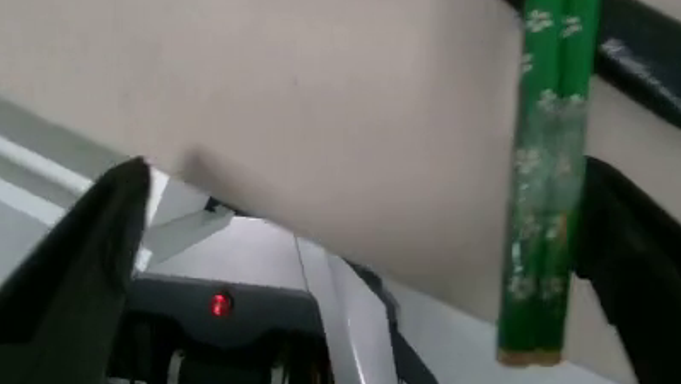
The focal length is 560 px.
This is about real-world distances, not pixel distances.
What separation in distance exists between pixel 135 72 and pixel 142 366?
73.7 centimetres

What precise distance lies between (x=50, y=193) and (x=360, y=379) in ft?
1.504

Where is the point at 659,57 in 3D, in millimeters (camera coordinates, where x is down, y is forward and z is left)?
(-28, 115, -65)

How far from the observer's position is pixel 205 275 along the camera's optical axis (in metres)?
0.719

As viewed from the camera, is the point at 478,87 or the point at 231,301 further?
the point at 231,301

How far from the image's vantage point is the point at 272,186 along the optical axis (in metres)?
0.136

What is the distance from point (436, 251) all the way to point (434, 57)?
0.151 feet

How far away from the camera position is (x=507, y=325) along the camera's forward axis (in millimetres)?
121

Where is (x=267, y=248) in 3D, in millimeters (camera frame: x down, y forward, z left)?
(72, 705, 95)

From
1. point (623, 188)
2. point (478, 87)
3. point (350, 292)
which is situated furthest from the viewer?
point (350, 292)

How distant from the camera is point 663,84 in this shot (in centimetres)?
11.6

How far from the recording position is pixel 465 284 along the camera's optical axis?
0.442ft

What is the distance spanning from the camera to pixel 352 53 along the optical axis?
0.131m

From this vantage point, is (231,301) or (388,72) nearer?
(388,72)

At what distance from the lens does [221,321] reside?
729mm

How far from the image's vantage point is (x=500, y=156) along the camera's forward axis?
0.428ft

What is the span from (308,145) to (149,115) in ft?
0.134

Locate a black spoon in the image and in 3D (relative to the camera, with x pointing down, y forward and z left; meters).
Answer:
[630, 43], at (-0.030, 0.115, -0.059)
